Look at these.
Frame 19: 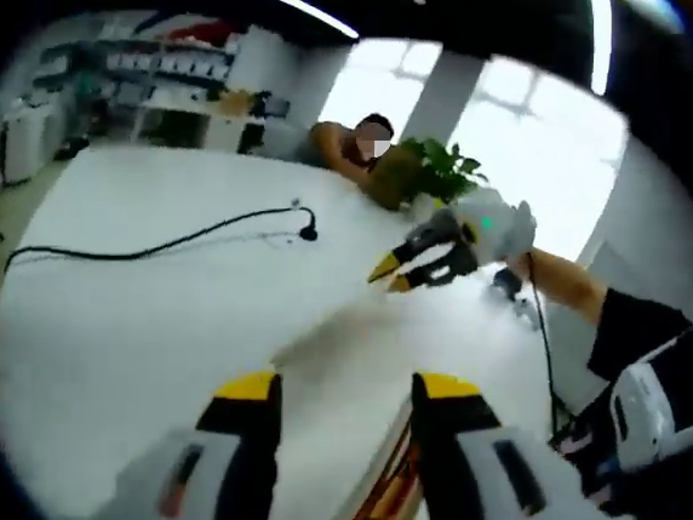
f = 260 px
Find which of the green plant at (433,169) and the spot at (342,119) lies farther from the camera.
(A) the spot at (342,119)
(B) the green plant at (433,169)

A

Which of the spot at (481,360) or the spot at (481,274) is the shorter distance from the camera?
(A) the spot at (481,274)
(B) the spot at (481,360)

B

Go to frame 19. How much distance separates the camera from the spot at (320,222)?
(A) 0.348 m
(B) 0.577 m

B

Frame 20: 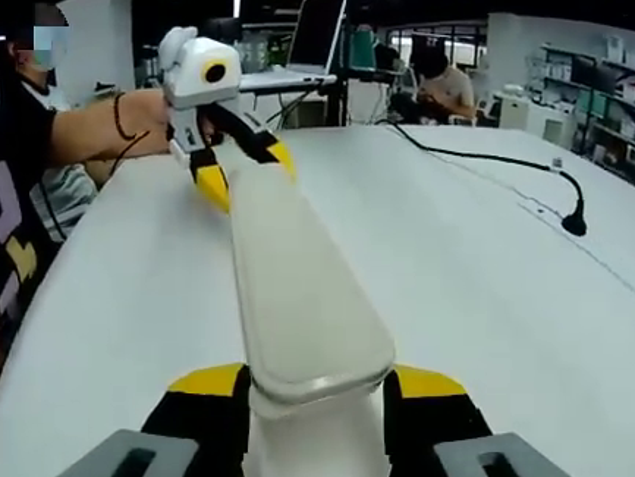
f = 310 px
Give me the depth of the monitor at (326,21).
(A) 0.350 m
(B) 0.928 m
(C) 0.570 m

C

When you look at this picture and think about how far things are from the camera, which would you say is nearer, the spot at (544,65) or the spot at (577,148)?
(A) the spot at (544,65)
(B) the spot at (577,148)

B

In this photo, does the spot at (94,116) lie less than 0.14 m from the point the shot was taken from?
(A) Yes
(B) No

B

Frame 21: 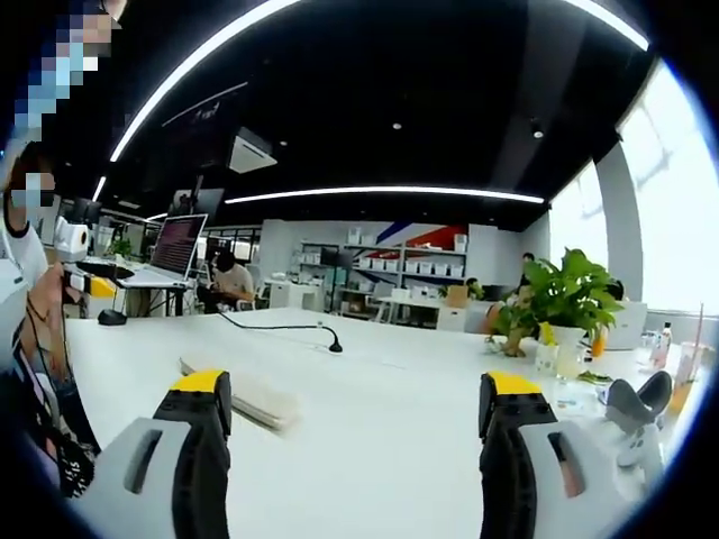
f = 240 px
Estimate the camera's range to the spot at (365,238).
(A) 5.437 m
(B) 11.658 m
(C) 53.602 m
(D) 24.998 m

A

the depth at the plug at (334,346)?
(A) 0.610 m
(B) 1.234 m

A

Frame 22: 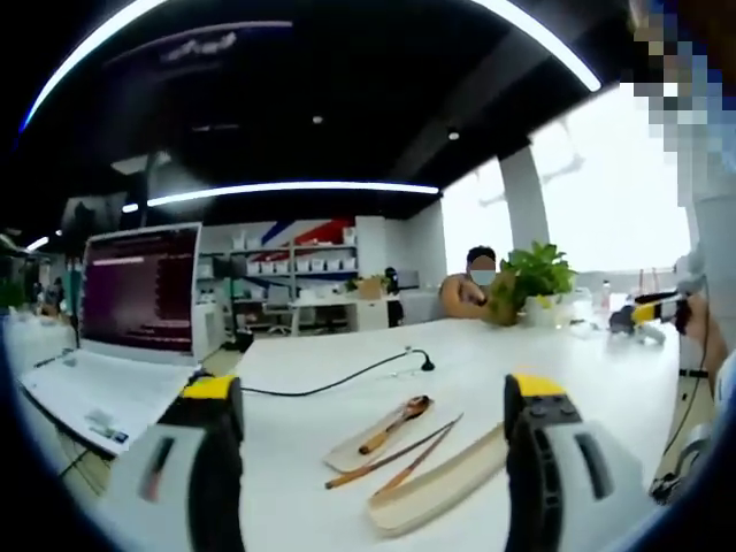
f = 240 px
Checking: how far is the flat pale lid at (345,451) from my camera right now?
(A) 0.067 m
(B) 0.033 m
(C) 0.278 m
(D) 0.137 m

C

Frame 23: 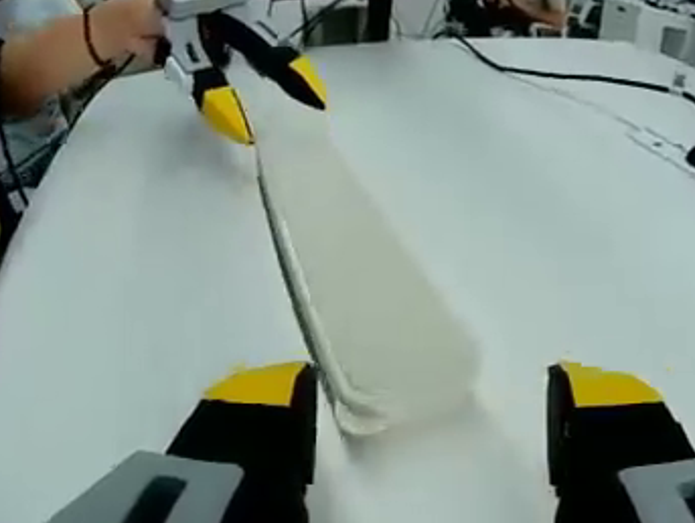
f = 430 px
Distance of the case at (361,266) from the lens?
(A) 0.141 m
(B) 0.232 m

B

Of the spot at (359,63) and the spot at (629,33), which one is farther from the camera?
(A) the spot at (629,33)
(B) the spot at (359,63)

A

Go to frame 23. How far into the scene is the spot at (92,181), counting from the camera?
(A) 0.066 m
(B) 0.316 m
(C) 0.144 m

B

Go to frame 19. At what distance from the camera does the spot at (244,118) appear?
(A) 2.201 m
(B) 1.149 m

A

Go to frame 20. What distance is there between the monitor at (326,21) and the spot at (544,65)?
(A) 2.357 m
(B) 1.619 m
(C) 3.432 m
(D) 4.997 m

D

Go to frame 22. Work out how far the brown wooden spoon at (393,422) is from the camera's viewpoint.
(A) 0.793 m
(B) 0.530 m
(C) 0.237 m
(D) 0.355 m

D

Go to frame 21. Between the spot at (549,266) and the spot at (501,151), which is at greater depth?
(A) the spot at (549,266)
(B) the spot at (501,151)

B

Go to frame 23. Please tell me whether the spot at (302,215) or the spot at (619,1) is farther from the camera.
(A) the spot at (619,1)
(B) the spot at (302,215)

A

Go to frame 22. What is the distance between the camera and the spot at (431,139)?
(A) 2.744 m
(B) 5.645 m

A

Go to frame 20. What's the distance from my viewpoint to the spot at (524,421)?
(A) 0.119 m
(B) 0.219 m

A

